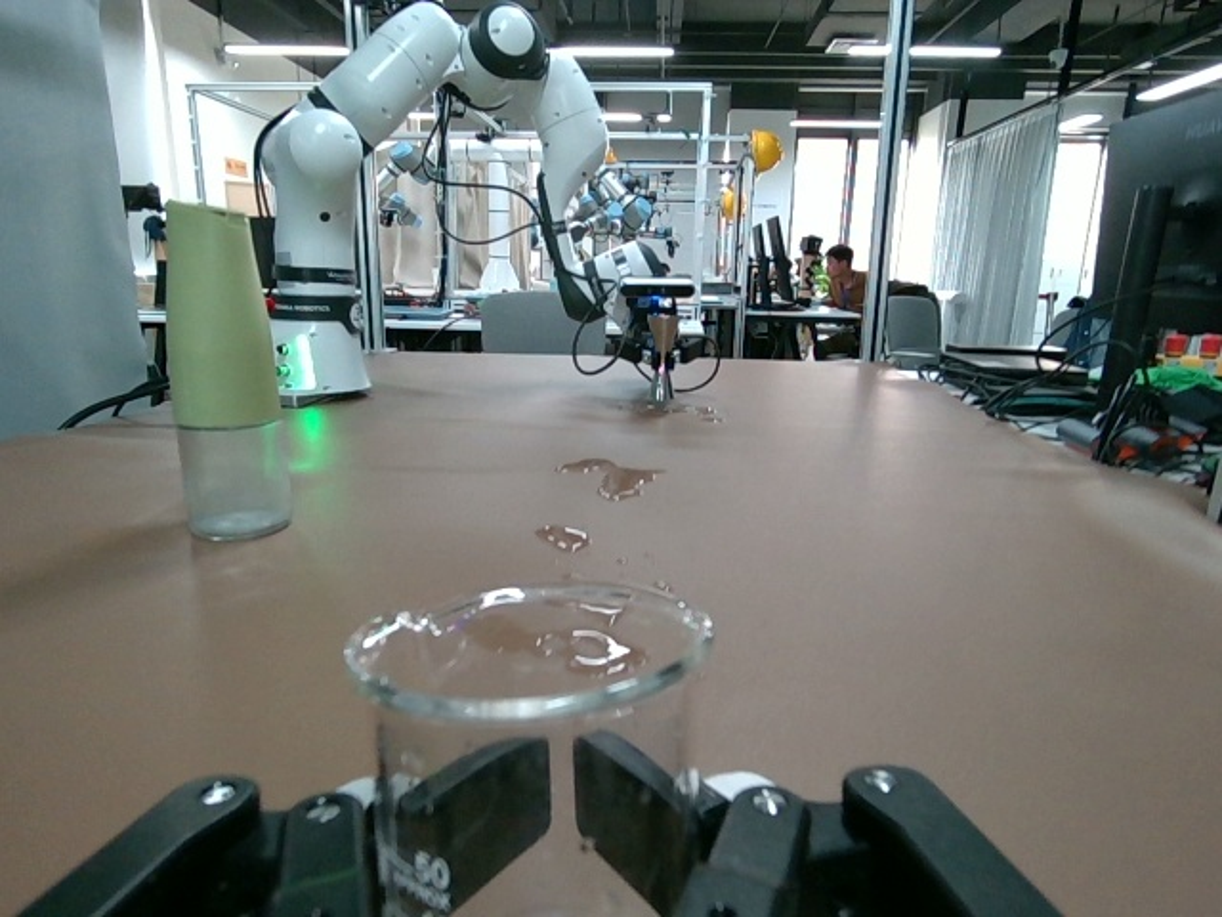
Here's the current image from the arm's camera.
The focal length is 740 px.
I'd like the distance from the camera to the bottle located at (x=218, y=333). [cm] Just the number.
50.5
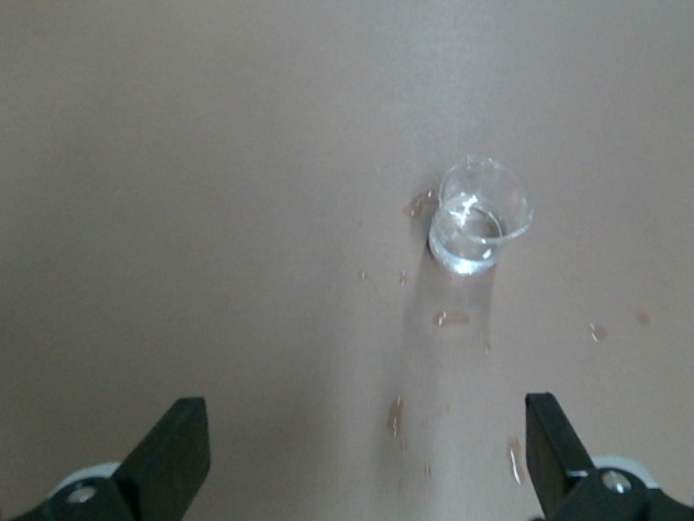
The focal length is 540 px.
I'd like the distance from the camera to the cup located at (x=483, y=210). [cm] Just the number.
34.0
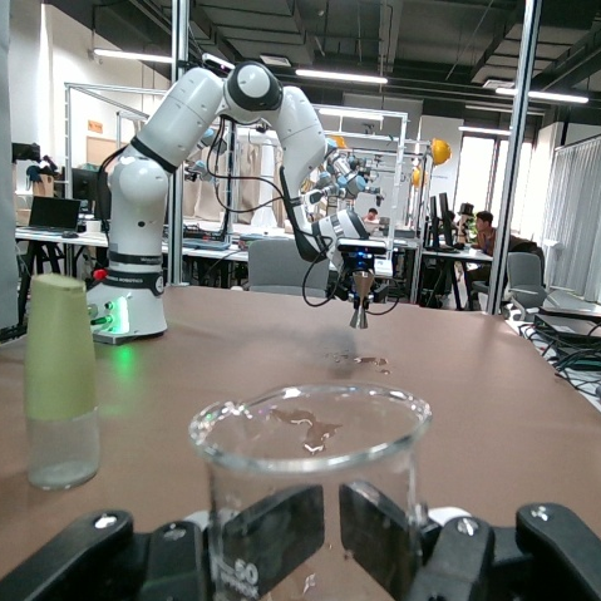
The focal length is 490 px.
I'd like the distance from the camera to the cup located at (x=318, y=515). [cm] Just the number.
9.7
